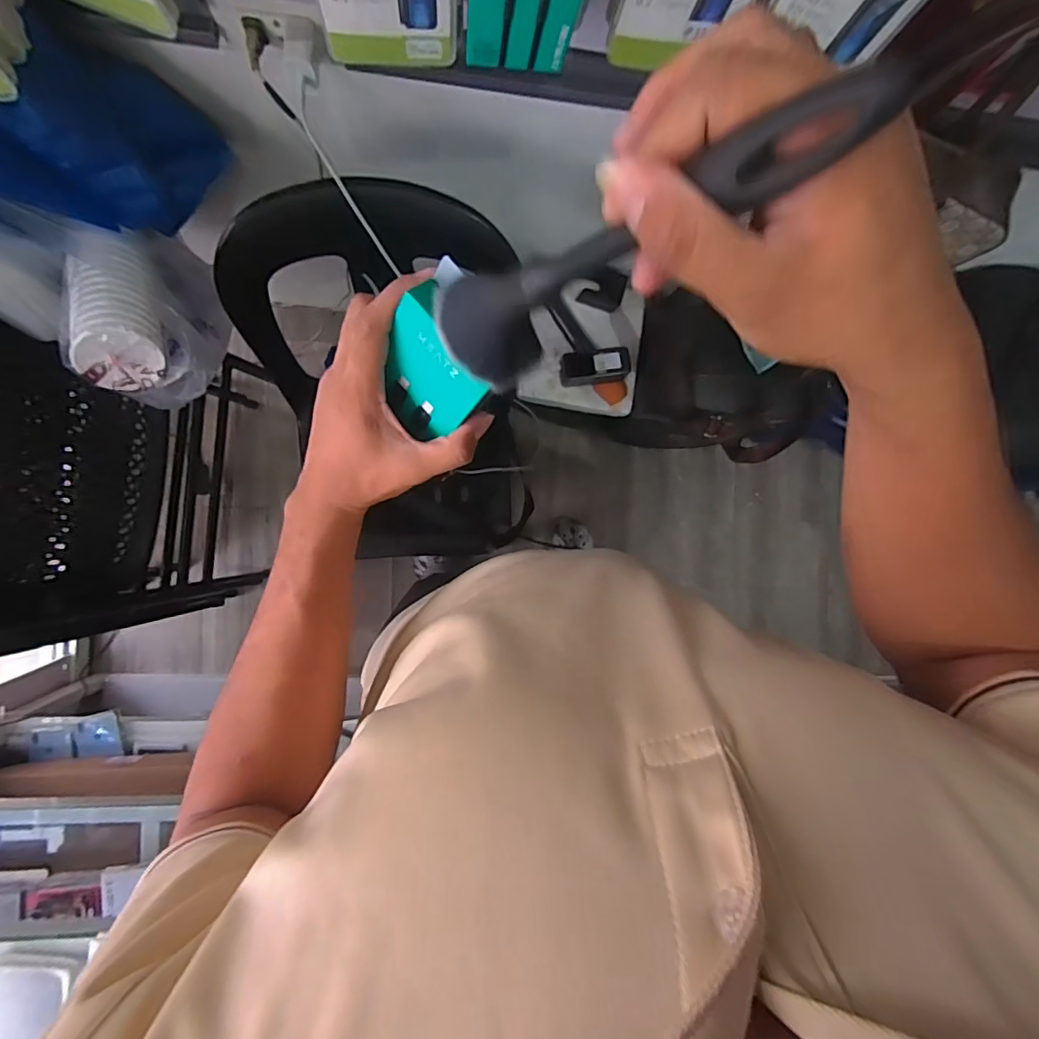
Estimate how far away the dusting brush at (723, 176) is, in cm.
22.3
